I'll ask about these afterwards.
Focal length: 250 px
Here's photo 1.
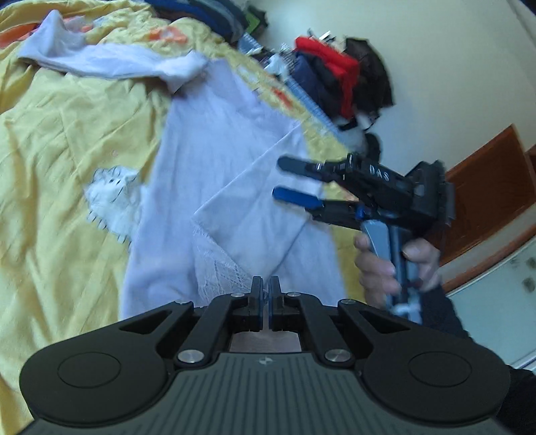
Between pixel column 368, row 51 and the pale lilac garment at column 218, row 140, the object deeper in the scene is pixel column 368, row 51.
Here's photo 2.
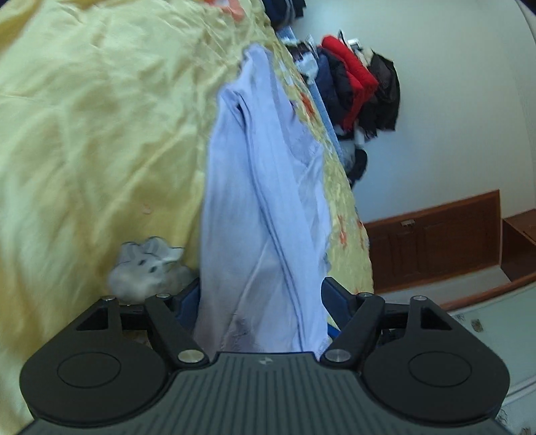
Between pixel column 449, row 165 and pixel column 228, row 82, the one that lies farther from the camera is pixel column 449, row 165.
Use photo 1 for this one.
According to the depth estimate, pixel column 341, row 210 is 29 cm from the camera.
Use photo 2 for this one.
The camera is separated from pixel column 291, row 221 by 30 cm.
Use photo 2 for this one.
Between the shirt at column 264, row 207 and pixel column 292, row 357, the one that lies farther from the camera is the shirt at column 264, row 207.
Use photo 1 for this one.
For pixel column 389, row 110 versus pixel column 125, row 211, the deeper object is pixel column 389, row 110.
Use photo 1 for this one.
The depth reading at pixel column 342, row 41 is 153 cm.
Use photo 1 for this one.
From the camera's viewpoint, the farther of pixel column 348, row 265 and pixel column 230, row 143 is pixel column 348, row 265.
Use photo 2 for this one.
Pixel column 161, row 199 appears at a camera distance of 13 cm.
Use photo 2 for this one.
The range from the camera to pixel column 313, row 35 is 188 cm.
